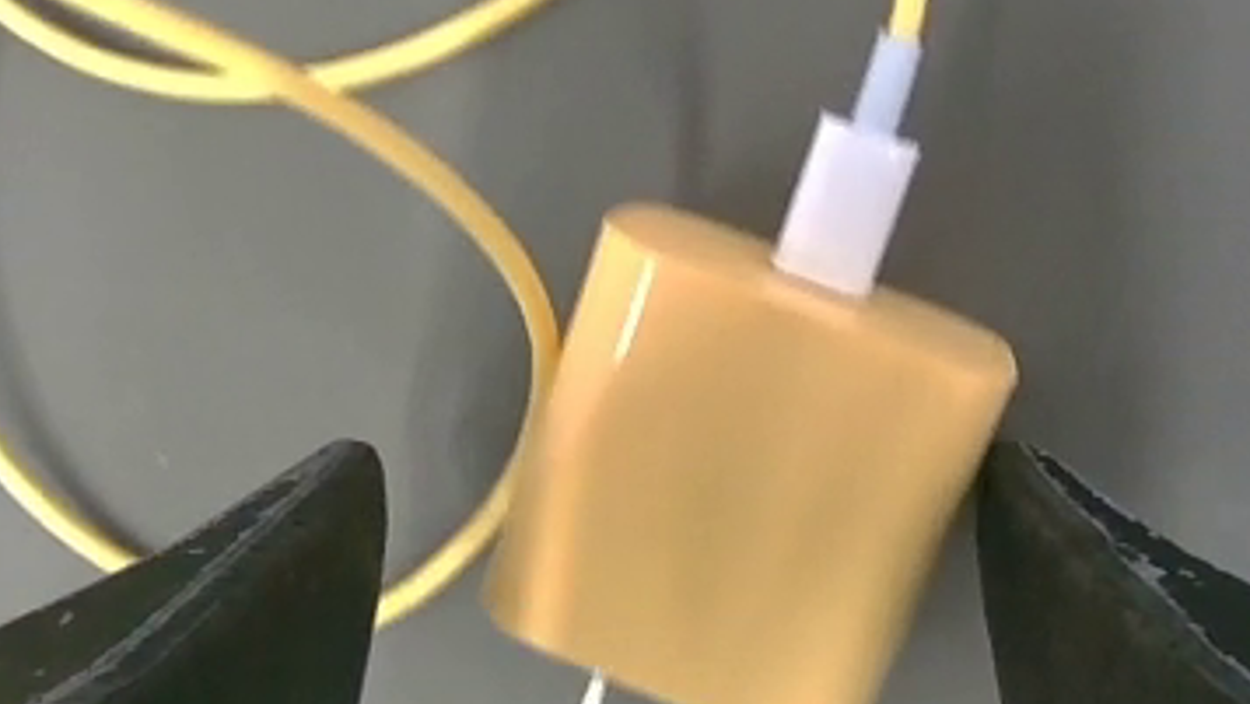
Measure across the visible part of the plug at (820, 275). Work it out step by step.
Physical size: about 7.1 cm
Opposite edges: (645, 695), (916, 49)
Size in the image = sqrt((916 - 645)^2 + (695 - 49)^2) = 701 px
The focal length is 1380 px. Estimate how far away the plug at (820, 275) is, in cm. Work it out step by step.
Distance = focal length * physical size / size in the image = 1380 * 7.1 / 701 = 14.0 cm
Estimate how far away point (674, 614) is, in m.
0.14
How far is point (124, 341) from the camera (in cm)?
16.6
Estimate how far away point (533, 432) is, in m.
0.14
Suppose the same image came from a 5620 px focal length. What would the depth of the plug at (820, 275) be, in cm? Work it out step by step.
Distance = focal length * physical size / size in the image = 5620 * 7.1 / 701 = 56.9 cm
